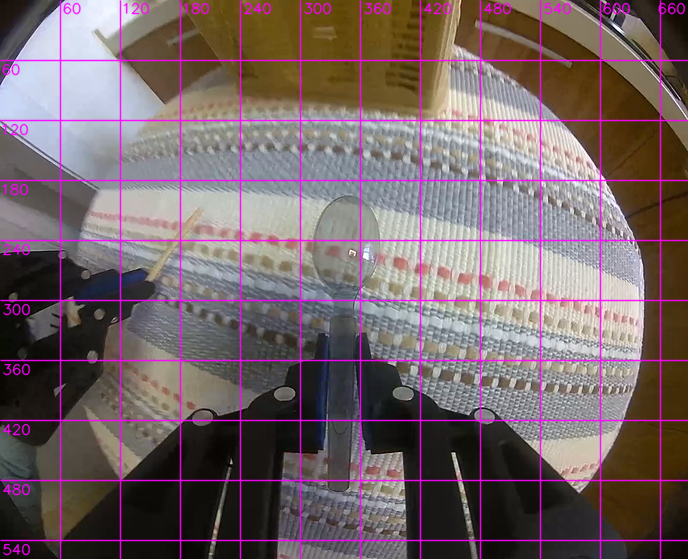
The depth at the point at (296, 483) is 5.3 inches.
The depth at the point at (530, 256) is 5.4 inches.
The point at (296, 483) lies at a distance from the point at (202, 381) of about 3.7 inches.
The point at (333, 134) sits 6.6 inches from the camera.
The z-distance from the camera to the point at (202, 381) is 6.0 inches.
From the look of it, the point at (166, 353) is 6.3 inches from the camera.
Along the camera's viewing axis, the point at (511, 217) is 5.7 inches out.
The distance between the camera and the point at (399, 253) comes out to 5.9 inches.
